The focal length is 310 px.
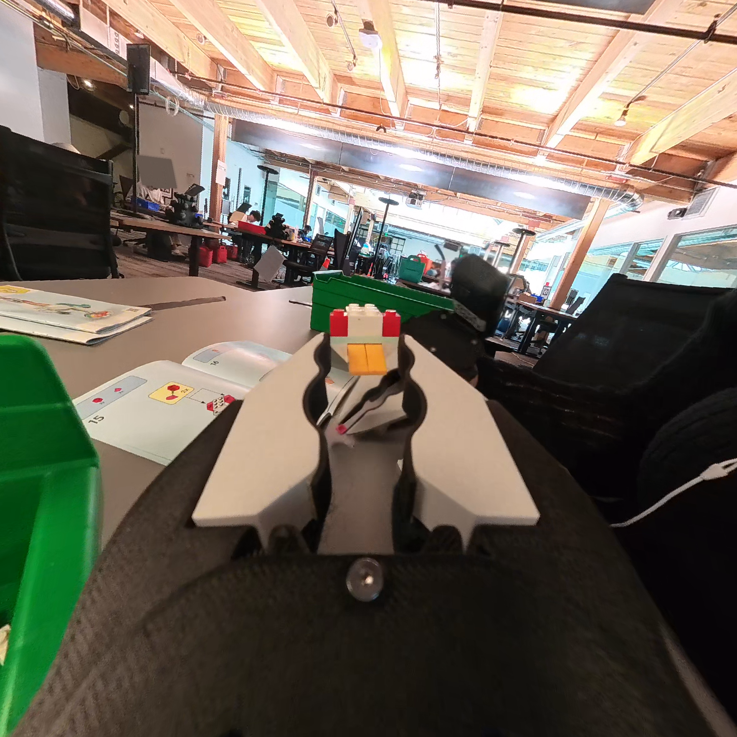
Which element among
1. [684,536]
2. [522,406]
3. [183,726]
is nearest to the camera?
[183,726]

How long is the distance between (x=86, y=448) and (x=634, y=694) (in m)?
0.172

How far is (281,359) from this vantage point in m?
0.404

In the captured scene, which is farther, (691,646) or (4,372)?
(691,646)

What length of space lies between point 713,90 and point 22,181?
5.999 metres

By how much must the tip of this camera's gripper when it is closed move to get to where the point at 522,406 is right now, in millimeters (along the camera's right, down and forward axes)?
(171, 58, 192)

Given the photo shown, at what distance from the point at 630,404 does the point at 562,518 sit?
338 mm

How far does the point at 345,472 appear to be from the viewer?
23.7 cm

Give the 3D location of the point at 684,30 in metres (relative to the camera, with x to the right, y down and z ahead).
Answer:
(2.261, -2.418, 2.214)

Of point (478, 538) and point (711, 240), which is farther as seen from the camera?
point (711, 240)

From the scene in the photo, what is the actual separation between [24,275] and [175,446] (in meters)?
2.054

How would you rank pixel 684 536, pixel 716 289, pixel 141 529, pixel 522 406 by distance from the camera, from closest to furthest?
pixel 141 529 < pixel 684 536 < pixel 522 406 < pixel 716 289

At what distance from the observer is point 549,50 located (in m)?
3.458

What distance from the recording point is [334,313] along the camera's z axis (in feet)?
0.454

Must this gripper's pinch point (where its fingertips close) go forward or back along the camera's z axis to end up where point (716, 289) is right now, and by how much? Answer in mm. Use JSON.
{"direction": "forward", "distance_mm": 511}

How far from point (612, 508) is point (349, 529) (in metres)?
0.244

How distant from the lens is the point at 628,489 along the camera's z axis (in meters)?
0.292

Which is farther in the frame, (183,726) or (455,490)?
(455,490)

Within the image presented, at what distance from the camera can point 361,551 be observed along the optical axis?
177mm

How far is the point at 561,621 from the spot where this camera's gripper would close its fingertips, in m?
0.122

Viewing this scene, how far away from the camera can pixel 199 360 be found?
0.332 m

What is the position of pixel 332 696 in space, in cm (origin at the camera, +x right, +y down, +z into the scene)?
(-0.5, 4.2, 3.9)

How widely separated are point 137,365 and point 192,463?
0.987 feet

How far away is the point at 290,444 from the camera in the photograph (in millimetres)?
79

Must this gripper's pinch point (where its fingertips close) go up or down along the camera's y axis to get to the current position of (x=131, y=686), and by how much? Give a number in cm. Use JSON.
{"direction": "down", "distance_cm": 5.6}

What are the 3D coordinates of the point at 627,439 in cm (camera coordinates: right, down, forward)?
(25.6, 7.0, 30.5)

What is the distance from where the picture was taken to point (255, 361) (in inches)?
14.17
